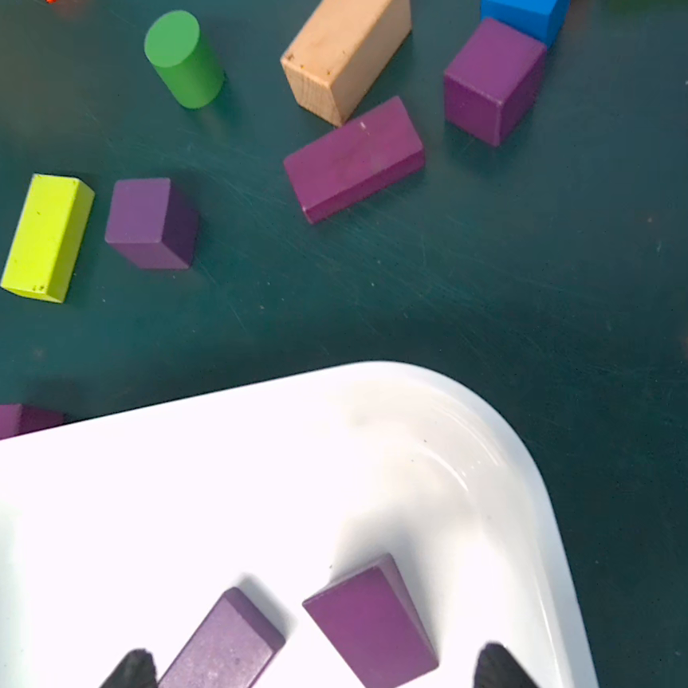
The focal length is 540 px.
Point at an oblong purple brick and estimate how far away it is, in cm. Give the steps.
Location: (369, 152)
Endpoints: (295, 191), (415, 129)
Apparent size = sqrt((415 - 295)^2 + (191 - 129)^2) = 135 px
True size ≈ 5.8 cm
Depth = focal length * true size / apparent size = 540 * 5.8 / 135 = 23.2 cm
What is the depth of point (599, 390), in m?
0.209
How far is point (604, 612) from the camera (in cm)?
19.4
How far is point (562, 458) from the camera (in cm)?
20.8
